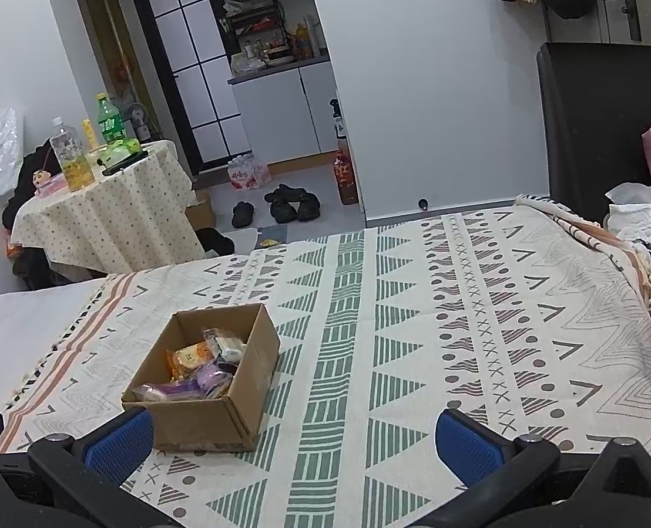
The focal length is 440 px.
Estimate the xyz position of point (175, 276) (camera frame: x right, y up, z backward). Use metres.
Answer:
(-0.355, -0.027, -1.005)

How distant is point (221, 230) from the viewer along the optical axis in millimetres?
2404

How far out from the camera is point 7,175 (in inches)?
63.17

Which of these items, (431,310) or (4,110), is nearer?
(431,310)

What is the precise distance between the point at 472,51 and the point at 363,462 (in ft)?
5.331

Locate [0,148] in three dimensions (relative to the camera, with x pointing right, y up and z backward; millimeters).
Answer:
(-1502, 589, -1598)

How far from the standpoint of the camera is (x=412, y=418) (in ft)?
1.598

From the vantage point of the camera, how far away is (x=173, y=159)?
1.311 meters

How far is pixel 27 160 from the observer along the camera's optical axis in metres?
1.650

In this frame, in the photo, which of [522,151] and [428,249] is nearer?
[428,249]

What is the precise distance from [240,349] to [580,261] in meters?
0.537

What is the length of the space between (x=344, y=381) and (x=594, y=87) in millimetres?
778

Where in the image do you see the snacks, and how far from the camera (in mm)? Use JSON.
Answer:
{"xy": [205, 373], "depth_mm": 557}

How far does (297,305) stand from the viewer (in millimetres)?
779

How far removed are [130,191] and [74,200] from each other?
0.163 meters

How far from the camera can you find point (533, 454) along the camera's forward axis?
0.079 m

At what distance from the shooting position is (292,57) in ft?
9.493
